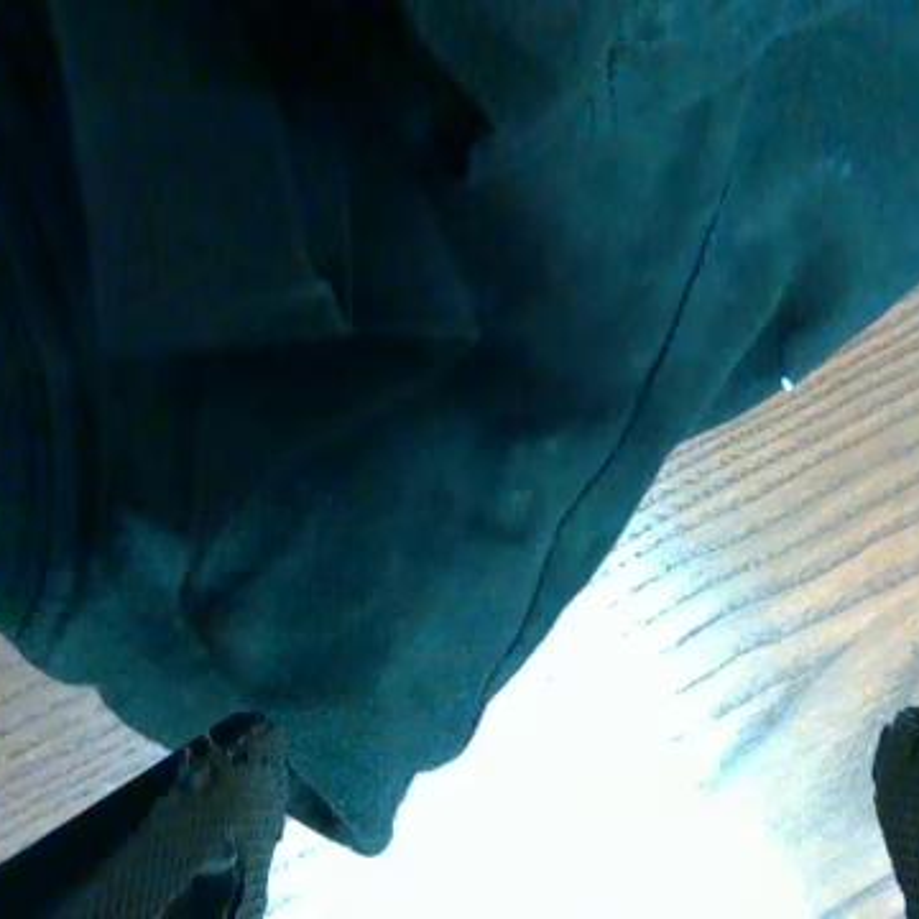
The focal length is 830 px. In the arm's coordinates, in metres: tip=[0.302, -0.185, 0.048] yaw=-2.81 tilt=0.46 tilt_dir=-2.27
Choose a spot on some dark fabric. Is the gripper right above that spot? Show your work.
Dark fabric: at (325, 271)
Where the gripper would land: (462, 599)
Offset right in the picture: about -0.018 m
Offset up in the picture: about 0.054 m
Picture right, in the arm's axes = (cos(yaw), sin(yaw)) = (cos(-2.81), sin(-2.81)) = (-0.946, -0.326)
Picture up, in the arm's axes = (-sin(yaw), cos(yaw)) = (0.326, -0.946)
Move = offset right * picture right + offset up * picture up = -0.018 * (-0.946, -0.326) + 0.054 * (0.326, -0.946) = (0.035, -0.045) m
Target = tip + move = (0.302, -0.185) + (0.035, -0.045) = (0.337, -0.230) m
Distance to move = sqrt(0.035^2 + (-0.045)^2) = 0.057 m
Lined up (within 0.02 m)? 0.057 >= 0.02, so no
